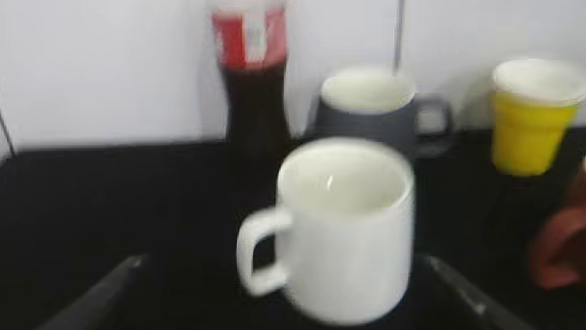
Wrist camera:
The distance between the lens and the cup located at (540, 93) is 41 cm.
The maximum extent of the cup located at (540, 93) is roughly 10 cm.
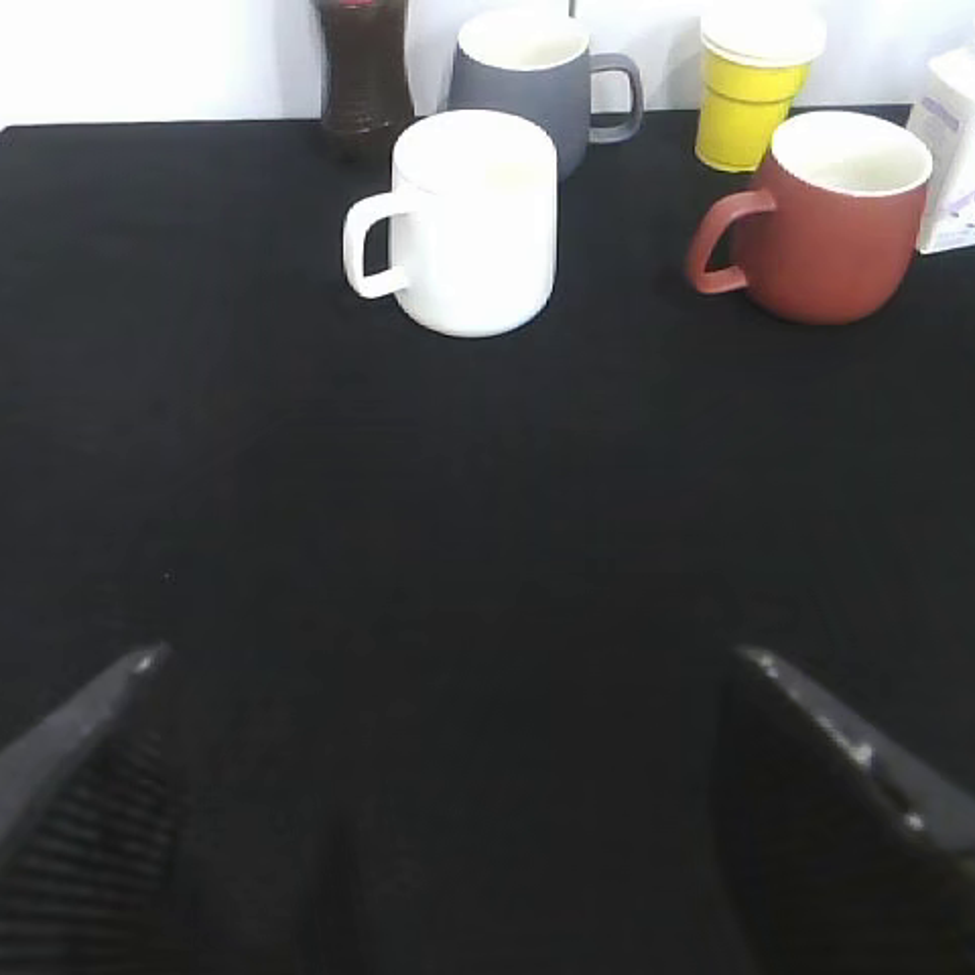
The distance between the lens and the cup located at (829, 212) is 48 cm.
